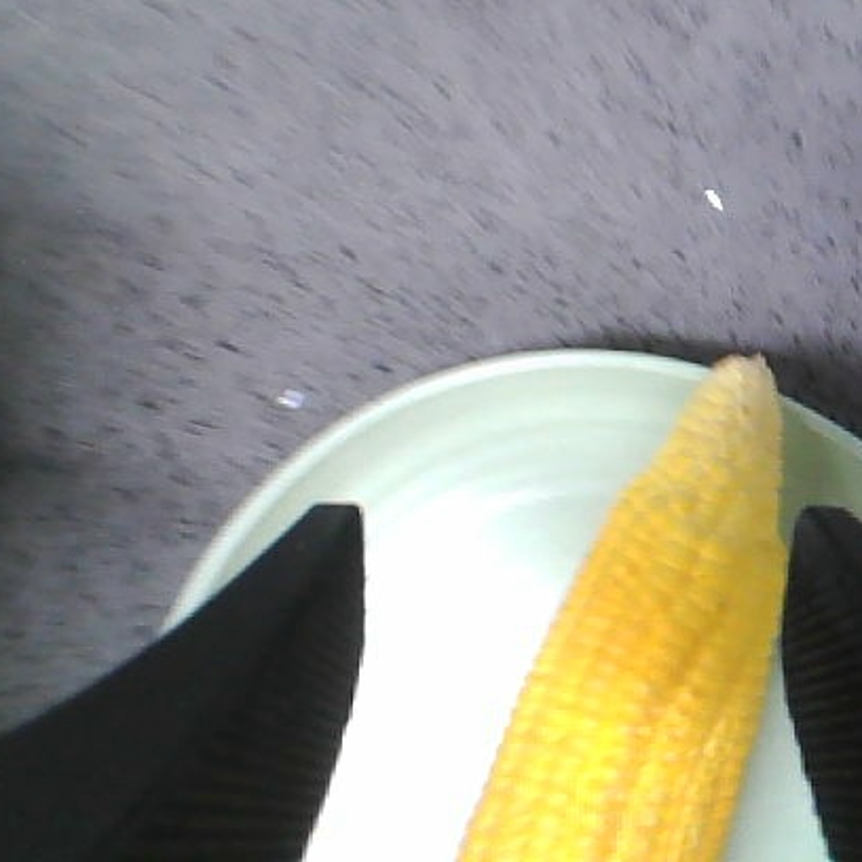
| the green plate left-right relation to gripper | left |
| forward fingertip travel left to the green plate (inches) | 4.7 |
| the corn ahead of fingertips along the tool axis (inches) | 2.2 |
